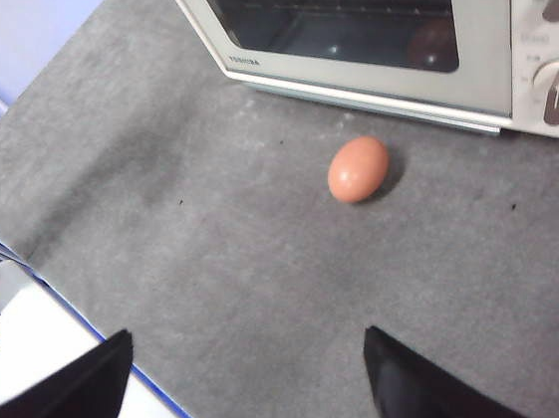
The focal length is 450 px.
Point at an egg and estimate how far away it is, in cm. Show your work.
Location: (359, 170)
Opposite edges: (332, 194), (383, 143)
Size in pixels = √((383 - 332)² + (194 - 143)²) = 72 px
Actual size ≈ 5.8 cm
Depth = focal length · actual size / size in pixels = 450 · 5.8 / 72 = 36.2 cm
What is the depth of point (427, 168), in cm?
35.9
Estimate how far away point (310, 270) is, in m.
0.363
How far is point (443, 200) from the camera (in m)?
0.340
